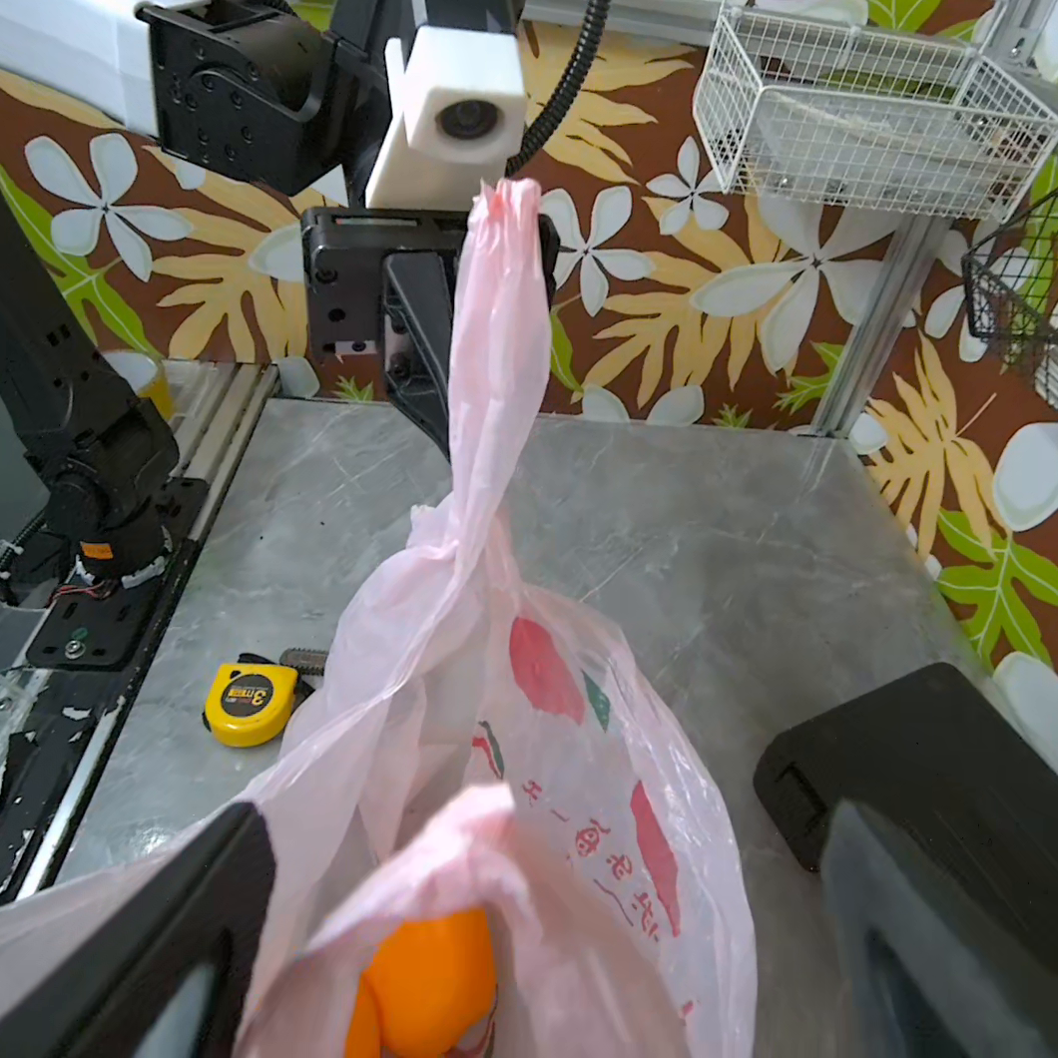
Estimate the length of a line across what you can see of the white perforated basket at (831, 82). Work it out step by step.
Real size ~ 29.1 cm
Edge pixels: (699, 77), (1039, 166)
Size in pixels = sqrt((1039 - 699)**2 + (166 - 77)**2) = 351 px
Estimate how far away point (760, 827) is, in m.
0.488
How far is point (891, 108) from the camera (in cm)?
64.0
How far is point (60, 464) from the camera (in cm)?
48.4
